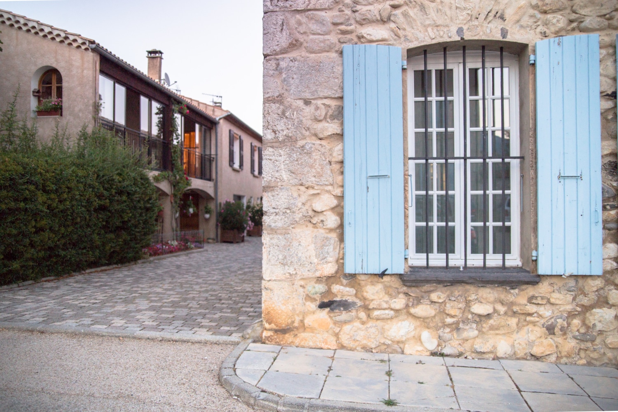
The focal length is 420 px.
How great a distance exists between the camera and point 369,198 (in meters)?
3.70

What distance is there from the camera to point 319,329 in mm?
3771

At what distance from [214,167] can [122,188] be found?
29.4 ft

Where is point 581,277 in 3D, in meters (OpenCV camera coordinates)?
(2.28, 0.60, 3.55)

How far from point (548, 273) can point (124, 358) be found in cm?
367

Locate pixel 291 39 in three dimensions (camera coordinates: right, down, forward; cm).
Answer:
(-15, -150, 383)

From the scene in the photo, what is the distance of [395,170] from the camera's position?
12.1 feet

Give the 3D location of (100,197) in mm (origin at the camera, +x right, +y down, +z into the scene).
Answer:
(-4235, -163, 8641)

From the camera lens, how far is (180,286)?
7215 mm

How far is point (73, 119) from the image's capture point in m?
10.6

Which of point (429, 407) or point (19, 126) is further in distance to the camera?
point (19, 126)

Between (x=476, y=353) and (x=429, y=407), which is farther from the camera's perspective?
(x=476, y=353)

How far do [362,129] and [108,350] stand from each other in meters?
3.05

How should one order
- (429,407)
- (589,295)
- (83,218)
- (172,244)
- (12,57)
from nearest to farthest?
(429,407) < (589,295) < (83,218) < (12,57) < (172,244)

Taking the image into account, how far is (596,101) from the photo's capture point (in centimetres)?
347

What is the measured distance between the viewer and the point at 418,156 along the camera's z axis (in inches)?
155

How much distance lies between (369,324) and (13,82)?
11.2 metres

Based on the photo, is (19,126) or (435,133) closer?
(435,133)

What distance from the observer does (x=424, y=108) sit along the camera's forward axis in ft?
12.9

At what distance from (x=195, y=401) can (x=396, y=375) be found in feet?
4.88

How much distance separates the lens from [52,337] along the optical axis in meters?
4.23

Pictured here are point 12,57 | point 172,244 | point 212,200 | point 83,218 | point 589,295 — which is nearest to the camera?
point 589,295

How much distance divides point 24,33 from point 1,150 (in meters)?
5.09
